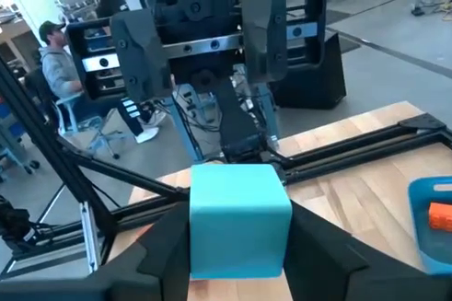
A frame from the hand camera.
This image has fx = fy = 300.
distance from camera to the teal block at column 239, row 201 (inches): 4
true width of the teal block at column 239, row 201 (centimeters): 3
